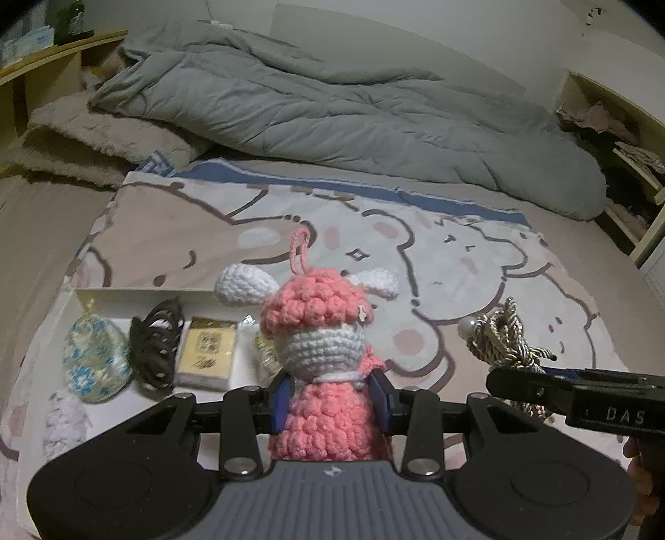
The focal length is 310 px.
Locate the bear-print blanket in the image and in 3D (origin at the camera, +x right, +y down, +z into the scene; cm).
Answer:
(457, 258), at (23.1, -8.4, 53.4)

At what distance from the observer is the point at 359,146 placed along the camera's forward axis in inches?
26.59

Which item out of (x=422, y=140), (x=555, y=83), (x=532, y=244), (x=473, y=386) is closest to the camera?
(x=473, y=386)

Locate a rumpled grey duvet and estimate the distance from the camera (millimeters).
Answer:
(333, 112), 671 millimeters

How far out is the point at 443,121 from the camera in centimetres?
76.2

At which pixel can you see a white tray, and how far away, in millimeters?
(137,296), 296 millimeters

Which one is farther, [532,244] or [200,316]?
[532,244]

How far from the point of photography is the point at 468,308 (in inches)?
17.95

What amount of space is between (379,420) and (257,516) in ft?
0.242

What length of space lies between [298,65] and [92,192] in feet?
2.209

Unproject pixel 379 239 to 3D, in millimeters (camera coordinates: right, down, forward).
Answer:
(79, -107, 505)

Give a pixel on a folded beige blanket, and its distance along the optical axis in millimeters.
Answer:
(96, 141), 410 millimeters

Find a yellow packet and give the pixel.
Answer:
(206, 353)

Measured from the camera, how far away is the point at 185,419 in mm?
78

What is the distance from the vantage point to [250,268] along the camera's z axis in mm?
153

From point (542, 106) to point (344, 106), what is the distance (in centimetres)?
97.6

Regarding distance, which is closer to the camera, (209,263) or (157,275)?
(157,275)

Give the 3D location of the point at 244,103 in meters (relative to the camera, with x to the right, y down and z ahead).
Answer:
(-0.186, -0.429, 0.546)

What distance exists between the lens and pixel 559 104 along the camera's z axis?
3.346 feet

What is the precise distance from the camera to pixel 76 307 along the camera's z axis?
0.882 ft

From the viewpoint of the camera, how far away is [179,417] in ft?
0.257

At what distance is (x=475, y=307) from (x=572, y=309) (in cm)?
29.2

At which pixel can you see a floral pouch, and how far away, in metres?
[96,357], 0.244 metres
